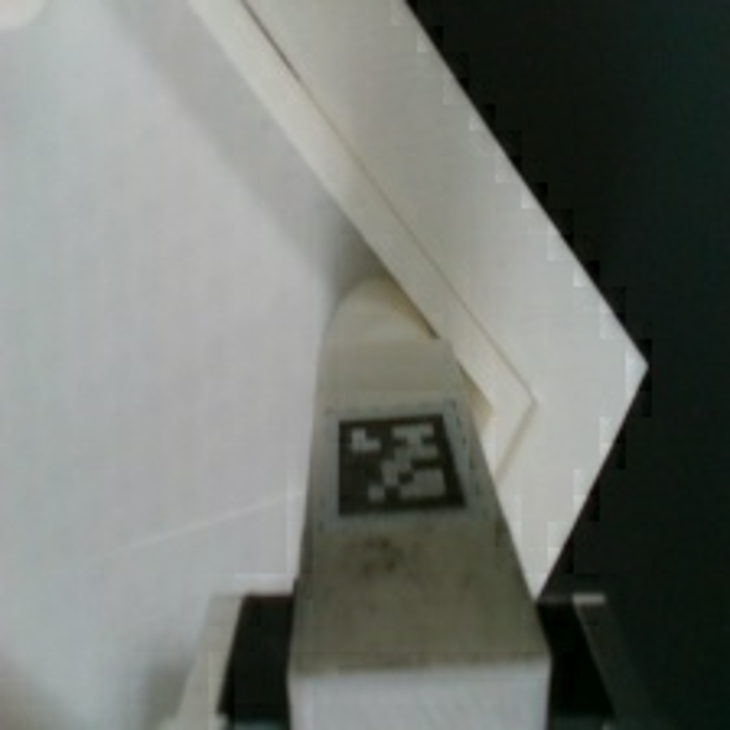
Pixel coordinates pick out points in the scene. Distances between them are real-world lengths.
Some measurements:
Straight-line distance, point (689,474) to point (158,83)? Roughly 17.0 centimetres.
Not the pixel distance, the real one: how far is point (219,347) from point (11,272)? Roughly 5.4 centimetres.
What's farther from the viewpoint: point (158,83) or point (689,474)? Point (689,474).
How far does point (11,272) lie from the point of view of this shot? Roughly 13.6 centimetres.
